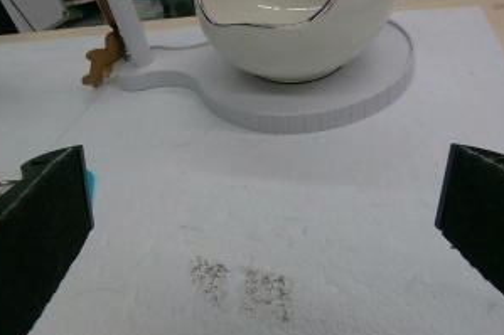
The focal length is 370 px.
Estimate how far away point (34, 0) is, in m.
2.06
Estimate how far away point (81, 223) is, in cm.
9.1
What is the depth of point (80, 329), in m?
0.17
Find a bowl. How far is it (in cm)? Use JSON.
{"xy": [295, 10], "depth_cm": 28.7}
